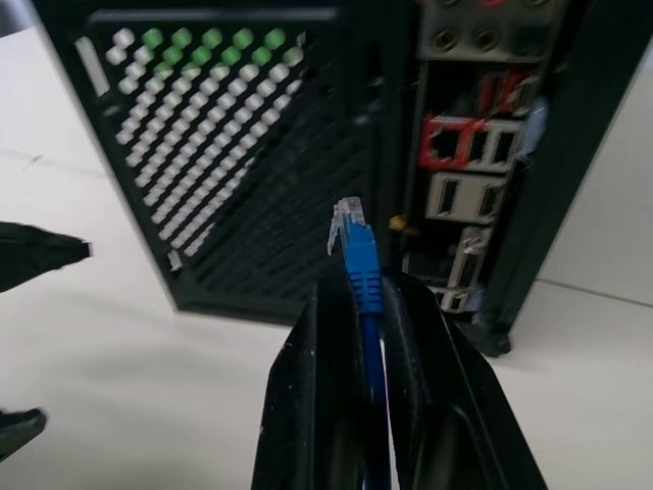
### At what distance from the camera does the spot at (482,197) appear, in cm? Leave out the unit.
15.6

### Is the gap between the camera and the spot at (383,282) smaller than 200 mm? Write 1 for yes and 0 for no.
1

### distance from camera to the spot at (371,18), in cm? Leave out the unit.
12.1

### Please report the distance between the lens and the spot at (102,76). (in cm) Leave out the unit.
15.1

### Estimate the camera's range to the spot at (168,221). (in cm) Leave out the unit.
19.6

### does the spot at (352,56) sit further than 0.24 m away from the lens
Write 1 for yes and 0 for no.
0

